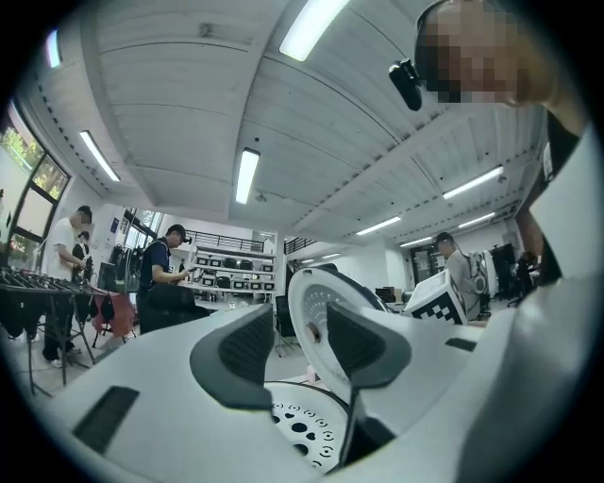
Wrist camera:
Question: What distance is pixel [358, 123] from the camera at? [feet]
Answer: about 4.3 ft

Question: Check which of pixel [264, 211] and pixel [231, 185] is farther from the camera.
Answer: pixel [264, 211]

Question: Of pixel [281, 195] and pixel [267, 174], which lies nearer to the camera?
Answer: pixel [267, 174]

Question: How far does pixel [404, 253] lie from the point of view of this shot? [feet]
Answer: about 15.2 ft

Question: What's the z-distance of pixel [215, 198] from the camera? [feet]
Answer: about 8.7 ft

